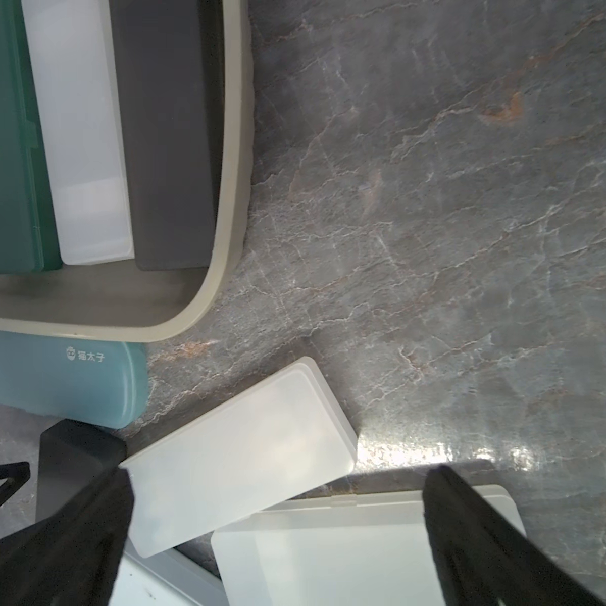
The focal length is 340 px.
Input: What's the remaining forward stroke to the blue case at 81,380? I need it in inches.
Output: 5.9 inches
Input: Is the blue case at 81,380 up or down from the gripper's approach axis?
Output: Down
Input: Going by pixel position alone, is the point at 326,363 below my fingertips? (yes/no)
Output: No
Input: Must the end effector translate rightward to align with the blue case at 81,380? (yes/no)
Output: No
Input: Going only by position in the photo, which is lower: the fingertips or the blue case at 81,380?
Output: The fingertips
